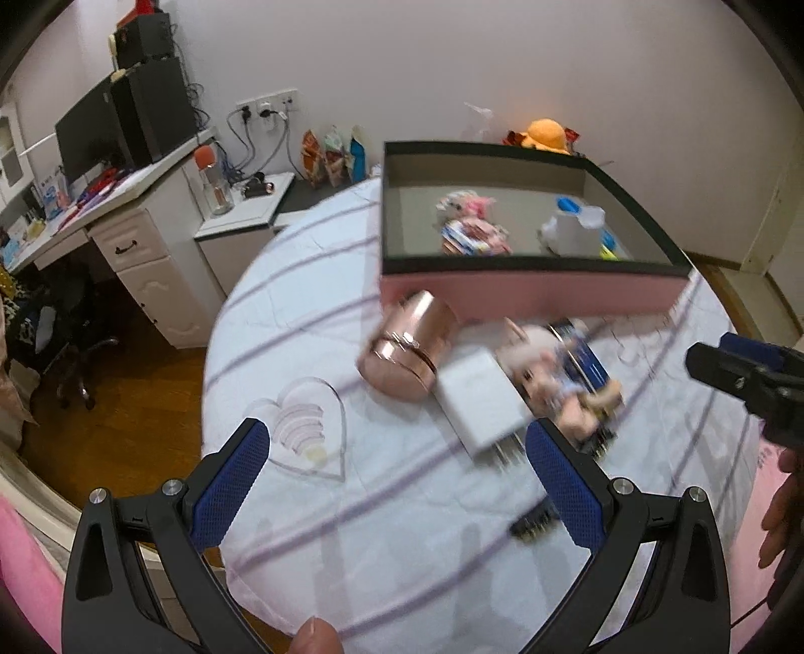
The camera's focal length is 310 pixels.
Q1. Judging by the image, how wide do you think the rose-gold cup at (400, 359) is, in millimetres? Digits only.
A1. 39

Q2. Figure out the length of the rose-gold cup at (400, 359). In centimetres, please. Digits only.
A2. 6.5

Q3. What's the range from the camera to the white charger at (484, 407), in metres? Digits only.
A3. 0.159

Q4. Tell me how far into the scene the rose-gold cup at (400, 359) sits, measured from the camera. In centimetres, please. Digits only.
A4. 16.0

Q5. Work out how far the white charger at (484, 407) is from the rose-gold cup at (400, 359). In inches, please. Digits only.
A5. 2.1

